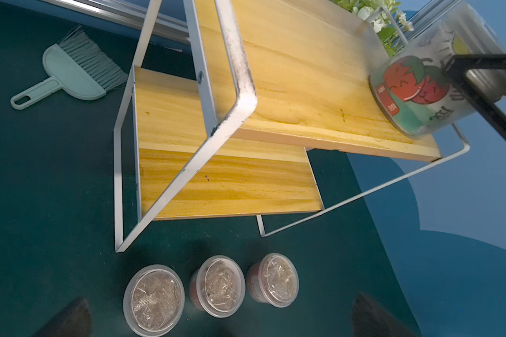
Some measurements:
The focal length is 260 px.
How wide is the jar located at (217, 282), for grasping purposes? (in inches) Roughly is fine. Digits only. 3
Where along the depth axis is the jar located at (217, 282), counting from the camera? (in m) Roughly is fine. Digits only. 0.39
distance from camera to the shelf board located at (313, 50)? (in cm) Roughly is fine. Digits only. 24
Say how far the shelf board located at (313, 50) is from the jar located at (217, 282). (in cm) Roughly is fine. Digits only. 32
